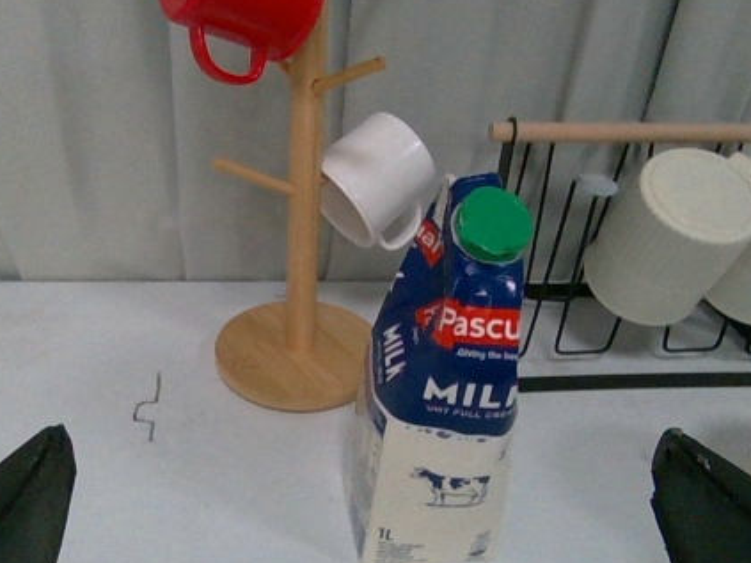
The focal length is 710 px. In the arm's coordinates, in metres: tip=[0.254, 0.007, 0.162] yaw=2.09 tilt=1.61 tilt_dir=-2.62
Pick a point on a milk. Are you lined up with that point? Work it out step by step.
Milk: at (444, 382)
Spot straight below the gripper: below the picture
Offset right in the picture ≈ 0.063 m
Offset up in the picture ≈ 0.167 m
Picture right, in the arm's axes = (cos(yaw), sin(yaw)) = (cos(2.09), sin(2.09)) = (-0.496, 0.868)
Picture up, in the arm's axes = (-sin(yaw), cos(yaw)) = (-0.868, -0.496)
Move = offset right * picture right + offset up * picture up = 0.063 * (-0.496, 0.868) + 0.167 * (-0.868, -0.496) = (-0.176, -0.028) m
Target = tip + move = (0.254, 0.007) + (-0.176, -0.028) = (0.078, -0.021) m
Length of the move = sqrt((-0.176)^2 + (-0.028)^2) = 0.178 m
Lined up (within 0.02 m)? 0.178 >= 0.02, so no
